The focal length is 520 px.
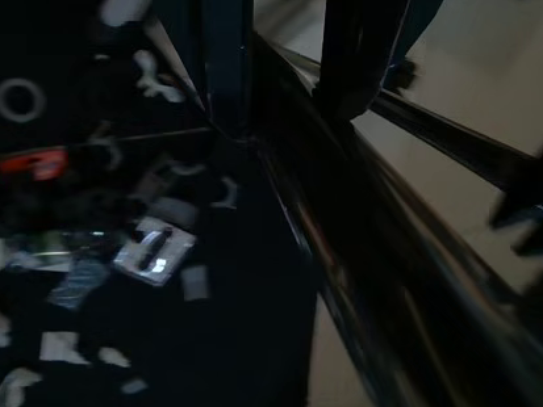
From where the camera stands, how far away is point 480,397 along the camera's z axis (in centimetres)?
6.7

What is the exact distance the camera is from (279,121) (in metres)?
0.093

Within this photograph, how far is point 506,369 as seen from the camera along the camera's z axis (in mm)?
68

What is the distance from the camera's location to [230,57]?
0.077 meters

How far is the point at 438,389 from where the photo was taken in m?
0.070

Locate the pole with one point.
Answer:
(408, 313)

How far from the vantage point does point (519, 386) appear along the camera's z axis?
0.067 meters

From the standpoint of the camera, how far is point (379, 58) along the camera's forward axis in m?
0.082
